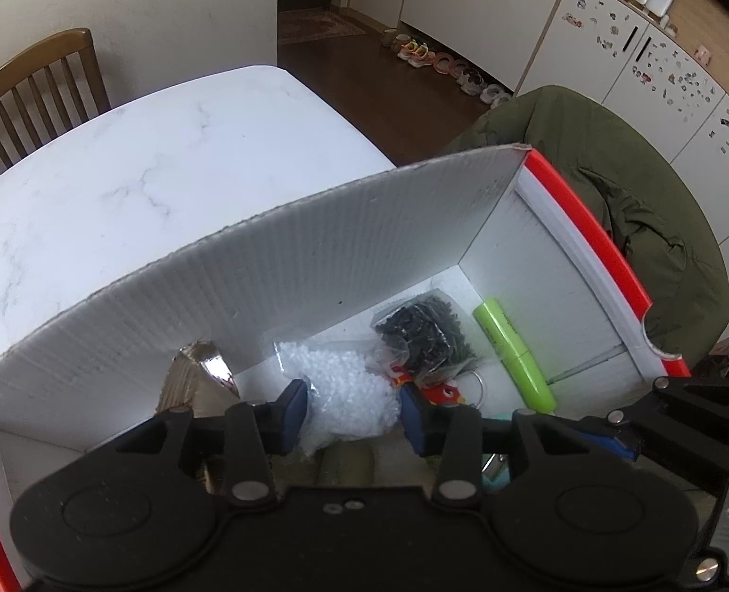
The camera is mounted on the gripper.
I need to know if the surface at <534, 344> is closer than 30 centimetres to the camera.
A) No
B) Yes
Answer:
B) Yes
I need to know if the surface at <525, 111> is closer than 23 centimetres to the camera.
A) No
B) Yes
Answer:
A) No
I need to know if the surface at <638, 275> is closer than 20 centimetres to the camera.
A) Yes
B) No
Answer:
B) No
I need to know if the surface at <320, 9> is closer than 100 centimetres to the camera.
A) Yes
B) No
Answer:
B) No
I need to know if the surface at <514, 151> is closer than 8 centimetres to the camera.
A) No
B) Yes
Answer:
A) No
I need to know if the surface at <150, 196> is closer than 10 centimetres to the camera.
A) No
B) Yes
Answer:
A) No
